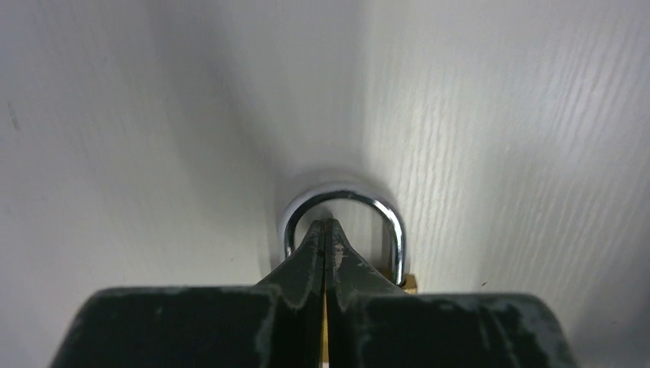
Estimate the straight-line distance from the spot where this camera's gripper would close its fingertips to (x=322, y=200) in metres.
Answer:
0.02

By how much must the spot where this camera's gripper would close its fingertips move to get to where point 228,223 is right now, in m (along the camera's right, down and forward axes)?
(-0.044, -0.001, 0.001)

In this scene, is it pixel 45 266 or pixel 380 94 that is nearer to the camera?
pixel 380 94

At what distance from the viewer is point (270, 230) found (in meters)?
0.15

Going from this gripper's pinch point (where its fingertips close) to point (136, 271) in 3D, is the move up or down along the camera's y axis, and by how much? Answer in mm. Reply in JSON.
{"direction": "down", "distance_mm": 25}

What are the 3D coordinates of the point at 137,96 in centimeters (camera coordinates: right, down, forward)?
(-7.4, -3.4, 12.6)

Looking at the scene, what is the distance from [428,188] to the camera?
13.6 centimetres

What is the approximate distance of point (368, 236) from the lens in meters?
0.15

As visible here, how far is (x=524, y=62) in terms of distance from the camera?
11.2cm

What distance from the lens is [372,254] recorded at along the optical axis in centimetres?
15.2

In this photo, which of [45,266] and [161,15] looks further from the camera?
[45,266]

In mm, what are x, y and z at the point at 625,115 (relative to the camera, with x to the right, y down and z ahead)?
(107, -25, 118)

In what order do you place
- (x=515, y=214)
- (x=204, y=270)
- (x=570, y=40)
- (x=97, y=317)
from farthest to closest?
(x=204, y=270) > (x=515, y=214) > (x=570, y=40) > (x=97, y=317)

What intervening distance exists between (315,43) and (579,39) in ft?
0.29

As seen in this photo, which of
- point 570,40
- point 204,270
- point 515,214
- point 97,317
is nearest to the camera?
point 97,317

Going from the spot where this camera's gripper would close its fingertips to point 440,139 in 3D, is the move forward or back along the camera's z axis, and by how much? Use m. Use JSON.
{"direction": "back", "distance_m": 0.023}

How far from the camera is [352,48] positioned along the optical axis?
0.373ft

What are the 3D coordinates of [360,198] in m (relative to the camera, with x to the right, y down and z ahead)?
(0.013, 0.006, 0.137)

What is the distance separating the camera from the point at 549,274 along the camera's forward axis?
0.15m

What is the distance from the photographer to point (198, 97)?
0.410 feet

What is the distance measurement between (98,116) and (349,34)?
0.340ft

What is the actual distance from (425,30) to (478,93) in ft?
0.10

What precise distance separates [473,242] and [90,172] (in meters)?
0.17

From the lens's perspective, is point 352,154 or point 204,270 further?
point 204,270

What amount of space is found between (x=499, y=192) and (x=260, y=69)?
0.11 metres

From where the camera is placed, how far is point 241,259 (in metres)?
0.16

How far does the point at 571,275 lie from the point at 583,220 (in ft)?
0.10
